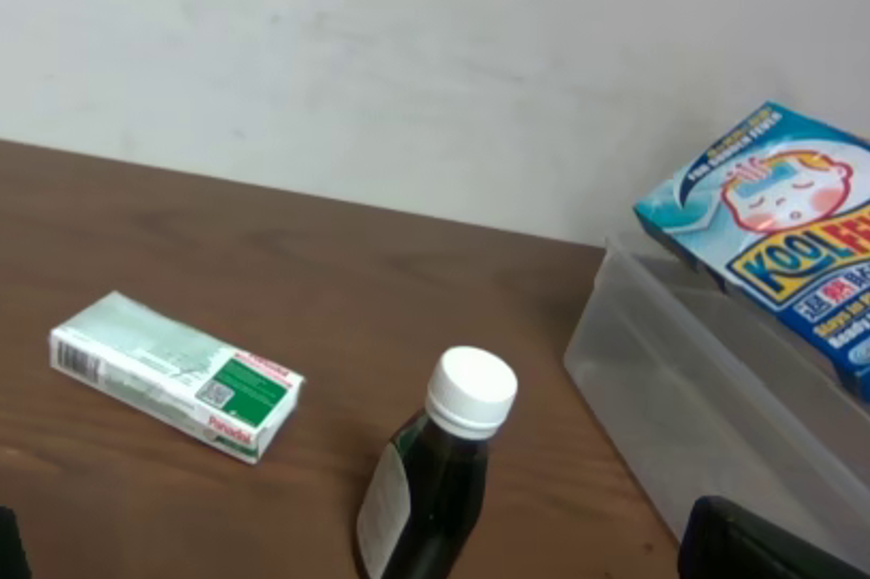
(1) How wide should I open the fingers to get around the white cap? Give it in inches.
Solution: About 1.1 inches.
(2) Please determine how far apart the white-and-green box at <214, 389> and the white cap at <471, 389> are. Give it in inches.
Solution: About 5.5 inches.
(3) How long is the white-and-green box, measured along its longest visible side? Give it in inches.
Solution: About 4.8 inches.
(4) How far off is the white cap from whoever took this picture? Give it in inches.
Solution: About 9.6 inches.
(5) To grasp the white-and-green box, what opening width is needed? Give it in inches.
Solution: About 1.9 inches.
(6) Please tell me the depth of the bottle as seen from the camera. Give it in inches.
Solution: About 10.3 inches.
